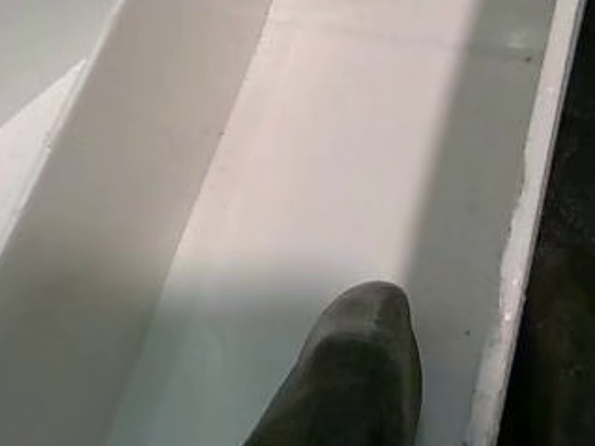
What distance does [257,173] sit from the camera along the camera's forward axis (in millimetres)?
143

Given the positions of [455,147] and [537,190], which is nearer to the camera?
[537,190]

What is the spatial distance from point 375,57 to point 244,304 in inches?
2.15

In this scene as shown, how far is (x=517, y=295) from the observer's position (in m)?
0.075

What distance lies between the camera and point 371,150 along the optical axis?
0.451 feet

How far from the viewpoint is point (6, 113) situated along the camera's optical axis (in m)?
0.174

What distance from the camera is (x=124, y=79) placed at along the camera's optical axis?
4.89 inches

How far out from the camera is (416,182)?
0.430ft

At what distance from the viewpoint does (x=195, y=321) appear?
0.437 ft

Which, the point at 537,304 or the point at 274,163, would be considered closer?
the point at 537,304

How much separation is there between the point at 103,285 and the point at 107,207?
0.013 m

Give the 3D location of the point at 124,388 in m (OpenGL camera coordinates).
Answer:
(-0.029, -0.028, -0.131)

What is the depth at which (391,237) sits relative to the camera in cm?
12.8

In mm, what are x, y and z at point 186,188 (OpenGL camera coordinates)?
(-20, 6, -141)

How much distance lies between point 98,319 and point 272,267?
30 millimetres

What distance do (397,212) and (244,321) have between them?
3.2 centimetres

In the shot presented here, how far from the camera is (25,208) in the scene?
10.7cm

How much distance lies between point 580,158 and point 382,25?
0.175 ft

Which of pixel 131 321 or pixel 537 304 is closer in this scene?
pixel 537 304

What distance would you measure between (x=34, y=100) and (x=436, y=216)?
0.101 metres

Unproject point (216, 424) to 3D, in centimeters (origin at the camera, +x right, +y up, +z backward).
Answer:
(-1.3, -3.3, -12.5)
